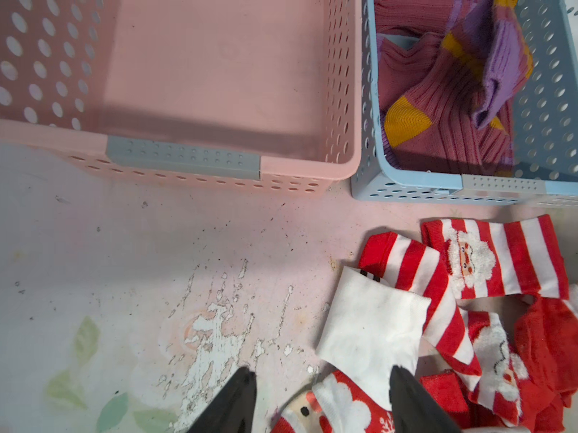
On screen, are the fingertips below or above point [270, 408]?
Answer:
Above.
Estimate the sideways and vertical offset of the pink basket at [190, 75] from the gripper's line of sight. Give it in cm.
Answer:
Left: 13 cm and up: 11 cm.
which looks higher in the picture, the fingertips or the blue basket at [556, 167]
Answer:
The blue basket at [556, 167].
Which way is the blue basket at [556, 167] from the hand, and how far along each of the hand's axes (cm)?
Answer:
Right: 23 cm, up: 3 cm and forward: 18 cm.
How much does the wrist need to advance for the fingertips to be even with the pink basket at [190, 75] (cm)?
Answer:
Roughly 20 cm.
